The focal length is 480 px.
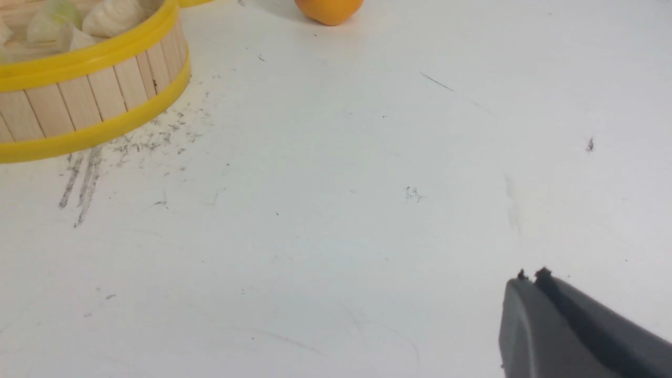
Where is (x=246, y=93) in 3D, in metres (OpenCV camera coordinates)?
(-0.083, -0.088, 0.398)

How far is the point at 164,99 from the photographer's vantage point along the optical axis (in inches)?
14.59

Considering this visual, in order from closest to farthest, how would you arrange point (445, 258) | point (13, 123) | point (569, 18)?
point (445, 258) → point (13, 123) → point (569, 18)

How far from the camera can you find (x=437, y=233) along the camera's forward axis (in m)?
0.290

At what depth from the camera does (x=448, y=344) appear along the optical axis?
0.236 metres

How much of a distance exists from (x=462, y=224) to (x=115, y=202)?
217mm

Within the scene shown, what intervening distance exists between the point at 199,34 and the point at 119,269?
0.289 m

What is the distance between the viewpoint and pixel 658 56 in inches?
18.70

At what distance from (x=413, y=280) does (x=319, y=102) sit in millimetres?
189

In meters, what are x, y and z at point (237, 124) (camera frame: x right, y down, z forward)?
(-0.083, -0.057, 0.366)

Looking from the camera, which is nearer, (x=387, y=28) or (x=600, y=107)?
(x=600, y=107)

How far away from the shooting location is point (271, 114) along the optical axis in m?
0.377

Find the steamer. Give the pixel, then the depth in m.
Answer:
(94, 84), 0.317 m

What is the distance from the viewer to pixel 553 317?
91 millimetres

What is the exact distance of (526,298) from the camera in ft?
0.320

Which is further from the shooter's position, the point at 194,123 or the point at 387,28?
the point at 387,28

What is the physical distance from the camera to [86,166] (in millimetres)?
323

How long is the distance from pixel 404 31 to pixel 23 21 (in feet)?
1.151
